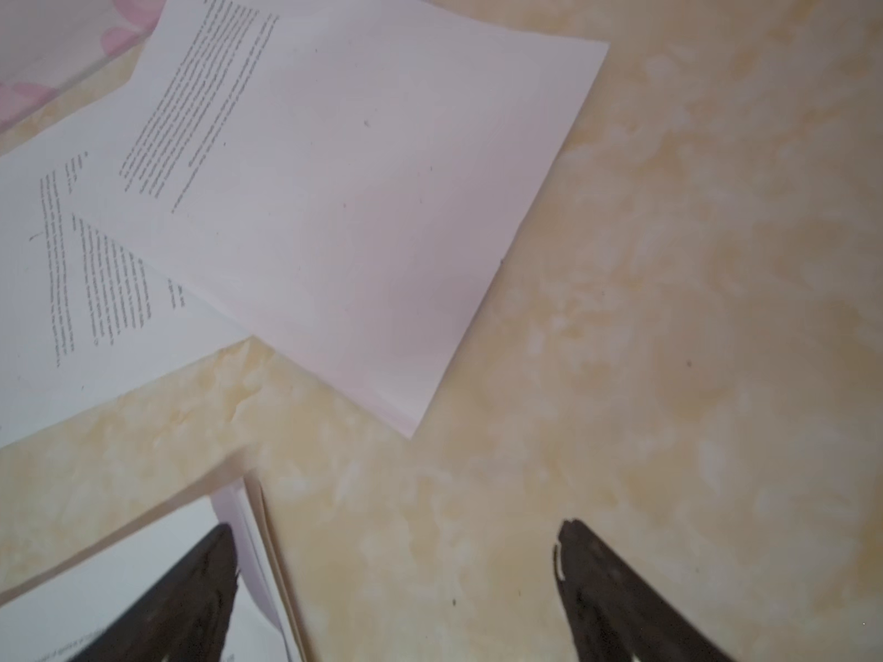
Input: If we only count the gripper's forward direction, how far is the files seen at (339, 199) from the fingertips?
Output: Roughly 163mm.
Input: In the tool frame, what's the up-or-down component of the offset to the files seen at (339, 199) from the tool axis?
Output: Up: 56mm.
Input: My fingers vs the files seen at (339, 199): how far apart, left to right?
Output: Left: 30mm.
